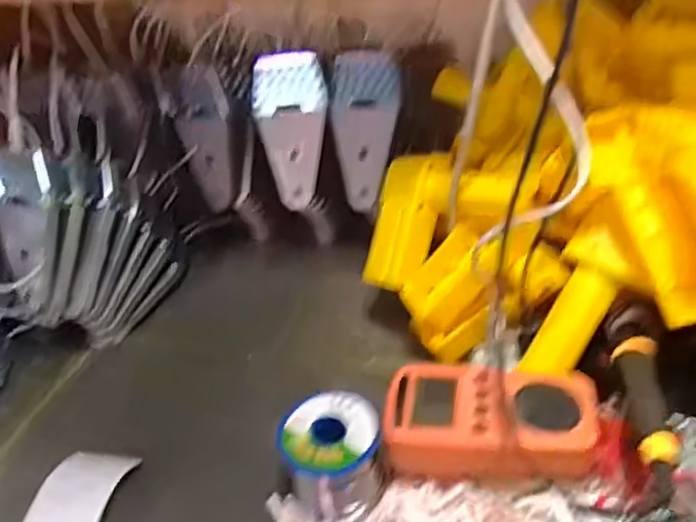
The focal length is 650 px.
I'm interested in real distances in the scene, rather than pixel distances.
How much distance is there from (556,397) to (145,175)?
0.412m

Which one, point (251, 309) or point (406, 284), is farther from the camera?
point (251, 309)

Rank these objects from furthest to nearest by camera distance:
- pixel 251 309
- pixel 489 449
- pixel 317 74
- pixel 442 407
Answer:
pixel 251 309 → pixel 317 74 → pixel 442 407 → pixel 489 449

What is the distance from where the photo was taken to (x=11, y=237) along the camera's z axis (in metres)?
0.539

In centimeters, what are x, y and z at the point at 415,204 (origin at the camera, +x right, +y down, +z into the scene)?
(5.4, -4.6, 52.1)

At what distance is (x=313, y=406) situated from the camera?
43.9cm

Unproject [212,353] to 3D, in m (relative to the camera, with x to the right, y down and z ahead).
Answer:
(-0.130, 0.088, 0.624)

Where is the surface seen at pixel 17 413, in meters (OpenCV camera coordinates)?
(-0.284, 0.131, 0.561)

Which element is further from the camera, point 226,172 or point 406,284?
point 226,172

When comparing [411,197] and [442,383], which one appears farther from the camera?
[411,197]

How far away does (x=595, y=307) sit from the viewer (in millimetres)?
450

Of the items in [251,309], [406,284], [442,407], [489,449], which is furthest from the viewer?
[251,309]

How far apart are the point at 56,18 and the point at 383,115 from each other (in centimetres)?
31.0

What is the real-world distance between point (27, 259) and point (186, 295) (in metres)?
0.161

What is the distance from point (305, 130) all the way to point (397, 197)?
0.418 ft

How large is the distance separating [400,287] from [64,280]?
0.934 feet

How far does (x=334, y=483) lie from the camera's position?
0.419 m

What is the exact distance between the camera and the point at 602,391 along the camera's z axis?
456 millimetres

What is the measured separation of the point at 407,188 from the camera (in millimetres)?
529

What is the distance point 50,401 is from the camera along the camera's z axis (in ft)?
1.801

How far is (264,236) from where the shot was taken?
70.0 centimetres

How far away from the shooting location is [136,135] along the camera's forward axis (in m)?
0.599

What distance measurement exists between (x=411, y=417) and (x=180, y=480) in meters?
0.211
